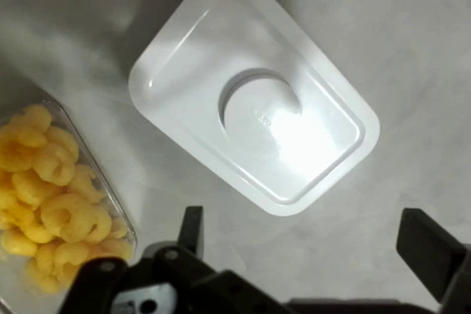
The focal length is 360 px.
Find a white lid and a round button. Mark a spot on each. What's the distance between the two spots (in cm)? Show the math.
White lid: pixel (239, 87), depth ≈ 26.6 cm
Round button: pixel (261, 100), depth ≈ 27.1 cm
Gap in the image plane ≈ 1.8 cm
Depth gap = 27.1 − 26.6 = 0.5 cm
Total distance = √(gap in the image plane² + depth gap²) = √(1.8² + 0.5²) = 1.9 cm
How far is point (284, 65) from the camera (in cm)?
26.1
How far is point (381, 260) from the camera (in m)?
0.36
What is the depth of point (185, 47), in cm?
24.9
